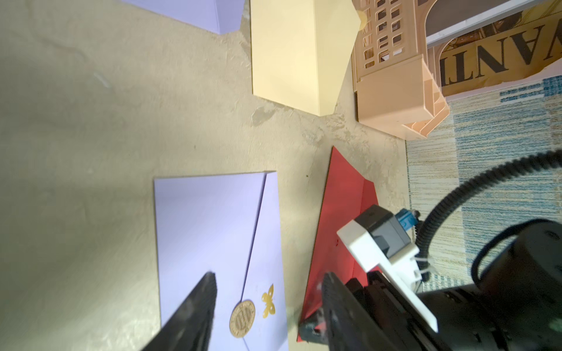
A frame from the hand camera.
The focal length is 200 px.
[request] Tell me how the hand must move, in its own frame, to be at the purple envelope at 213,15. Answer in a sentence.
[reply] You'd move 5 cm left, 12 cm up and 13 cm forward.
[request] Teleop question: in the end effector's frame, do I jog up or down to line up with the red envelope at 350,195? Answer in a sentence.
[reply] To aim directly at the red envelope at 350,195, the end effector must shift, in its own frame, down.
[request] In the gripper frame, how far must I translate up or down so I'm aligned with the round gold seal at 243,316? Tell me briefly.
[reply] Should be 9 cm down.
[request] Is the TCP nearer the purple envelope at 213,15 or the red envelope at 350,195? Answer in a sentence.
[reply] It's the purple envelope that's closer.
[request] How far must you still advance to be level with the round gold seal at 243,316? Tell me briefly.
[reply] Roughly 3 cm ahead of the tips.
